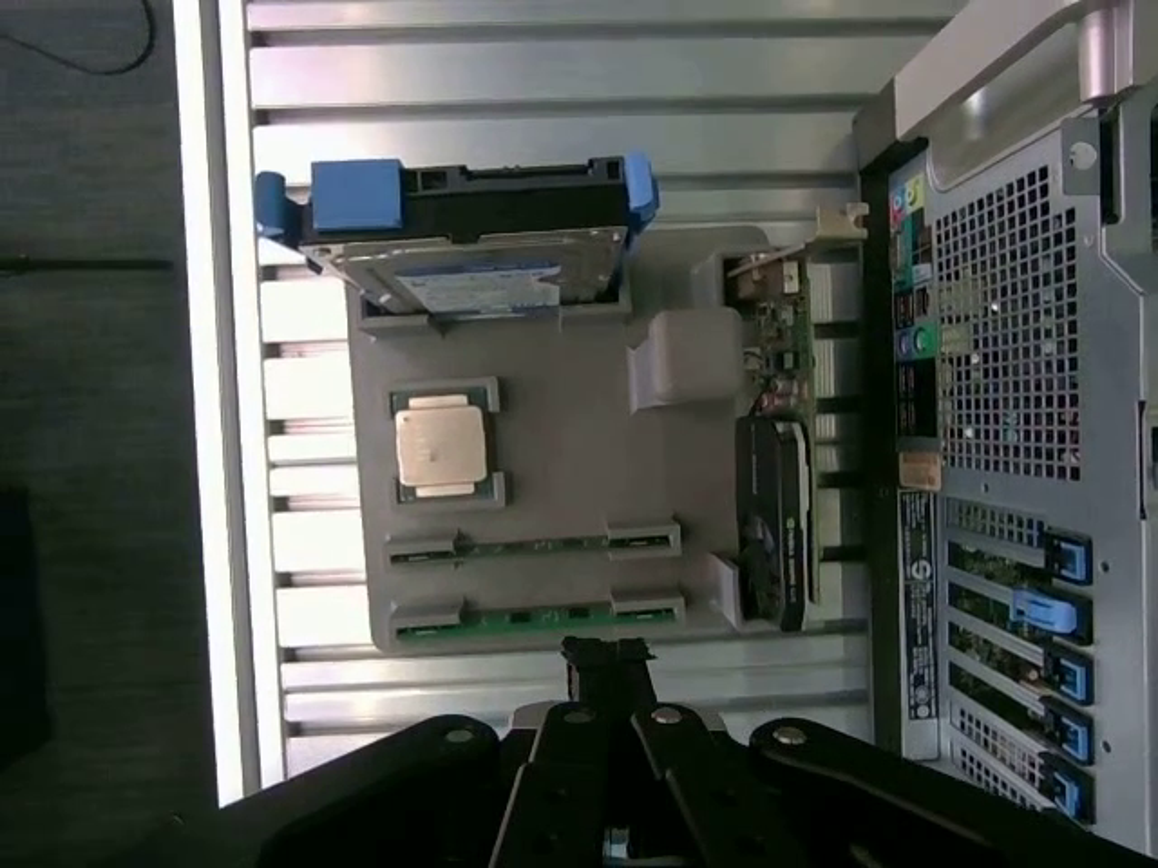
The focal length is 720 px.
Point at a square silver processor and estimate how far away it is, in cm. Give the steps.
Location: (440, 434)
Edge pixels: (438, 396), (444, 496)
Span in the image = sqrt((444 - 438)^2 + (496 - 396)^2) = 100 px
Actual span: about 4.9 cm
Depth = focal length * actual span / span in the image = 720 * 4.9 / 100 = 35.3 cm
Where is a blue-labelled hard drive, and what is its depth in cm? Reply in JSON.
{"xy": [447, 243], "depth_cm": 21.8}
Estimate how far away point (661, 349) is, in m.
0.231
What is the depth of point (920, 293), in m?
0.333
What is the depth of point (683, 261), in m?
0.367
